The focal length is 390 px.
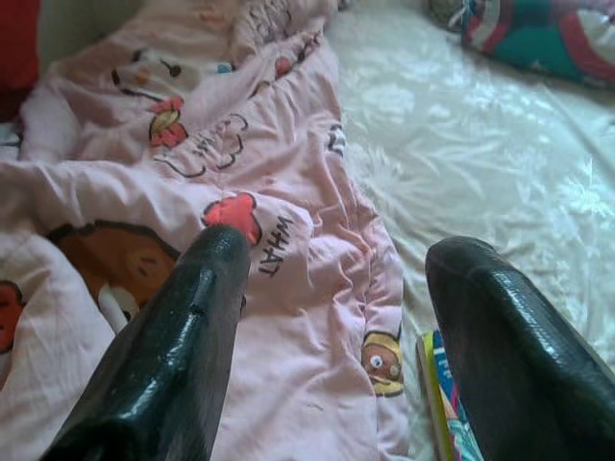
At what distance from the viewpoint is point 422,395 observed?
15.39 inches

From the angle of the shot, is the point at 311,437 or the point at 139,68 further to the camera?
the point at 139,68

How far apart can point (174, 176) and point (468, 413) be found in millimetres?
452

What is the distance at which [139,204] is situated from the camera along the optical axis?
0.343 m

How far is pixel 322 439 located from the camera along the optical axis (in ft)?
1.032

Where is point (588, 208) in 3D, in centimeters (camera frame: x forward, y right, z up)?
(64.3, 47.2, 3.5)

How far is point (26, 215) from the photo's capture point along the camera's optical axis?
0.307 metres

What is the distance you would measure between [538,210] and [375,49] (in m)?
0.547

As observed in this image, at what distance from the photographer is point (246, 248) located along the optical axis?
0.334 feet

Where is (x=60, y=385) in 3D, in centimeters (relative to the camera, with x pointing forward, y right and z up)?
(27.1, -17.8, -11.1)

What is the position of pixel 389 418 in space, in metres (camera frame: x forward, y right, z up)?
(0.341, 0.071, -0.169)

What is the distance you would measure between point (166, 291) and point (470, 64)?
1.067 metres

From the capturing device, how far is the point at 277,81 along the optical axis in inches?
25.91

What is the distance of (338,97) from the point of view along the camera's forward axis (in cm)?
68.0

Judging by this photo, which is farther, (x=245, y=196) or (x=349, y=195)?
(x=349, y=195)

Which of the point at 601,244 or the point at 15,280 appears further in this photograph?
the point at 601,244

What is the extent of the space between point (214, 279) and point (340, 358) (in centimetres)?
32.7

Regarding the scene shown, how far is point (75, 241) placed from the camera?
33.2 centimetres

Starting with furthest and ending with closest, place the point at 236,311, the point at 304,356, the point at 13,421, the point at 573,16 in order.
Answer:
the point at 573,16, the point at 304,356, the point at 13,421, the point at 236,311

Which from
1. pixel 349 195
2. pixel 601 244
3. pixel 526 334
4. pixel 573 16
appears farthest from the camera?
pixel 573 16

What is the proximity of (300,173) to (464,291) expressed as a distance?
1.499 feet

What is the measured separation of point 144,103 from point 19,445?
1.558ft

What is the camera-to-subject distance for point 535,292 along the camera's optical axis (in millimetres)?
69
